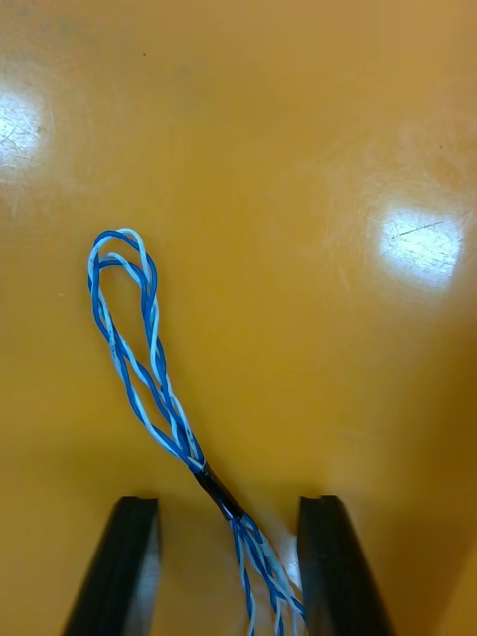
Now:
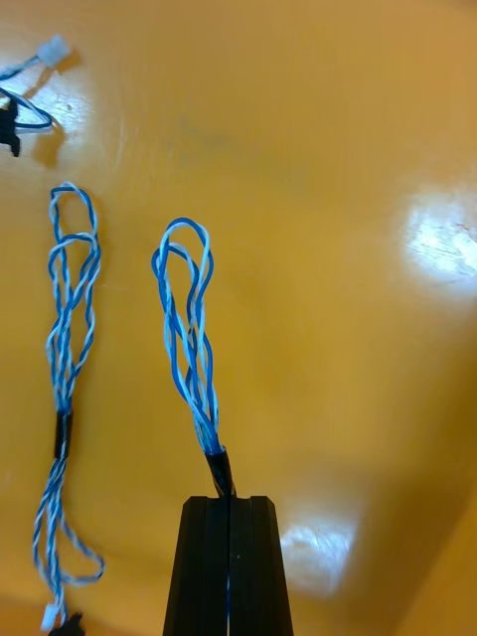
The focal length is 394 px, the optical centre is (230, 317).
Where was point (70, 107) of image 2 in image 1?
out of view
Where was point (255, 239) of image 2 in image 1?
[138, 178]
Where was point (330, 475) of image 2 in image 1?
[284, 515]
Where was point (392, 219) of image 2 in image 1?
[333, 136]
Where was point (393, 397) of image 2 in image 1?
[360, 395]
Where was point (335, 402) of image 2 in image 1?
[280, 411]
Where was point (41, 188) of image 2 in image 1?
out of view
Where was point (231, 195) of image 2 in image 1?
[93, 112]
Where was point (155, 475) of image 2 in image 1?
[31, 542]
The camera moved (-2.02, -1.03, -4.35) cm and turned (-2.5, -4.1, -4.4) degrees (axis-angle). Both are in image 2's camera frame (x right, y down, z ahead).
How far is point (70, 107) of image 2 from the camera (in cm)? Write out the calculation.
Match in image 1: out of view, so can't triangulate
Depth by eye ~ 12.3 cm
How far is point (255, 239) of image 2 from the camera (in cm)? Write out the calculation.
Match in image 1: (138, 178)
Lens distortion: small
With the camera's turn undone = (138, 178) rotated by (2.5, 4.1, 4.4) degrees = (178, 155)
Disparity in y = 155 - 239 = -84 px
Pixels from centre = 155 - 317 = -162 px
Depth = (focal length * move down - pixels from centre * move ahead) / disparity = (394 * (-1.03) - (-162) * (-4.35)) / (-84) = (-405.82 - 704.7) / (-84) = -1110.52 / (-84) = 13.2 cm
